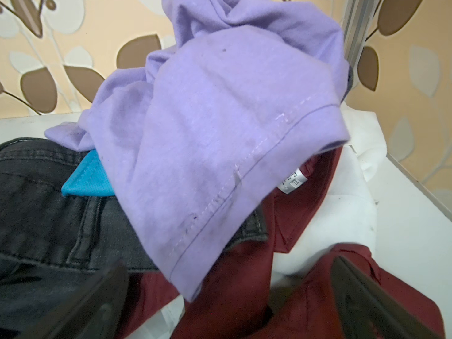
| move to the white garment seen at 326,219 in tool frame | 8.0 cm to the right, 3.1 cm down and 6.0 cm forward. |
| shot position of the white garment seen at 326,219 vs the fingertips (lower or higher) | Higher. |
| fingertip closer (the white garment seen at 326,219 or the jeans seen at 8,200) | The white garment. |
